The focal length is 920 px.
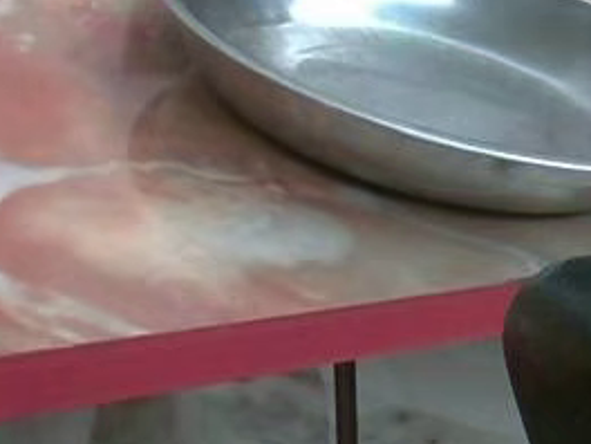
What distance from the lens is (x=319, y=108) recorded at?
0.24m

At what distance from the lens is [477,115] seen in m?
0.33

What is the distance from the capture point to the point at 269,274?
0.22 m

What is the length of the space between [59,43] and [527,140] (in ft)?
0.54

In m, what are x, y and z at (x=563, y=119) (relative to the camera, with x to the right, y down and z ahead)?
(0.093, -0.036, 0.341)

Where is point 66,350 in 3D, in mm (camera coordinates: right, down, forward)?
(-48, 27, 186)

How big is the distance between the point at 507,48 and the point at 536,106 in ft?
0.12

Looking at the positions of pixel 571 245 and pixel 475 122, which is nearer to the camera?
pixel 571 245

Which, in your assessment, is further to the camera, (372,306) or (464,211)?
(464,211)

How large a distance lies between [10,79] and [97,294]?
0.368 ft

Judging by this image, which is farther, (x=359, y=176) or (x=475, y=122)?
(x=475, y=122)

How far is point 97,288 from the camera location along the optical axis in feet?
0.67

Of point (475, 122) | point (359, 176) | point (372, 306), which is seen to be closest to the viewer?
point (372, 306)

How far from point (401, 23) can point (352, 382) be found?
0.55 meters

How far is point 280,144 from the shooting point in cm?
28.3

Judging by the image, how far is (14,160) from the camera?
9.50 inches

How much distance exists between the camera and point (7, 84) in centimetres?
27.9

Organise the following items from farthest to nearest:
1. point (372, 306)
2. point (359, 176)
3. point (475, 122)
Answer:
point (475, 122)
point (359, 176)
point (372, 306)

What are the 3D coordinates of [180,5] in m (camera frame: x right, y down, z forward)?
(-0.036, -0.066, 0.277)

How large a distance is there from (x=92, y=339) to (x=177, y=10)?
12.4 cm

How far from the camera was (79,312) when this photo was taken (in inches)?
7.67

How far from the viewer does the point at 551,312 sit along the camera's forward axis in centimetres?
9.7

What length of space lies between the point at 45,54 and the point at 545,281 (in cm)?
23.9
